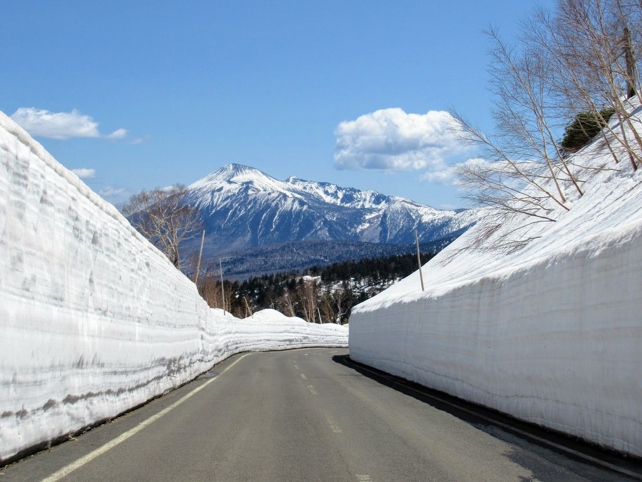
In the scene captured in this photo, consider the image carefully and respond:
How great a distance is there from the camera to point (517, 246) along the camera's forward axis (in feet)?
114

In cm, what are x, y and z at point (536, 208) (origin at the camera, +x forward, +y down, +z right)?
(3606, -187, 1225)

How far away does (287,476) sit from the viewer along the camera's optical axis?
234 inches

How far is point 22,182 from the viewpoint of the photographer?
22.2ft

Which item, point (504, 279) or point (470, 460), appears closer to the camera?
point (470, 460)

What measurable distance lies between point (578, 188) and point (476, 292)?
22343 mm

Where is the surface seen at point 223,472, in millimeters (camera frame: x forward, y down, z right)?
(6039, 2200, -928)

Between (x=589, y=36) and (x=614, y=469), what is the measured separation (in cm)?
1957

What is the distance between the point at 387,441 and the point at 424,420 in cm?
212

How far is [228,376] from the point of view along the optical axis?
62.2ft

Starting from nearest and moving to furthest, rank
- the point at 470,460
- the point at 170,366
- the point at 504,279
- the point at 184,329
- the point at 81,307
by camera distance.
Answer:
the point at 470,460 < the point at 81,307 < the point at 504,279 < the point at 170,366 < the point at 184,329

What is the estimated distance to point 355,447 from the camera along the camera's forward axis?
7.47 metres

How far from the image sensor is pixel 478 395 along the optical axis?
11672 millimetres

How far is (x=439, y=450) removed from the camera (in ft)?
24.1

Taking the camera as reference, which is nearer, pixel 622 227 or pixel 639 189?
pixel 622 227

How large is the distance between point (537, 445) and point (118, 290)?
6.77 meters

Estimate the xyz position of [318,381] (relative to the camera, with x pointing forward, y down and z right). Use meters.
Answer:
(17.08, 3.79, -0.08)

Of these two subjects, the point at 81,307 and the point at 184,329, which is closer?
the point at 81,307

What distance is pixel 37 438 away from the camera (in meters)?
6.67

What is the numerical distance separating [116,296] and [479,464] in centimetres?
632

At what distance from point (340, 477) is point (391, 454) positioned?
1311 millimetres

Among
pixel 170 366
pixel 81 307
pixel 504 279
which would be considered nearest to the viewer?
pixel 81 307

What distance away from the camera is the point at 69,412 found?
762 cm
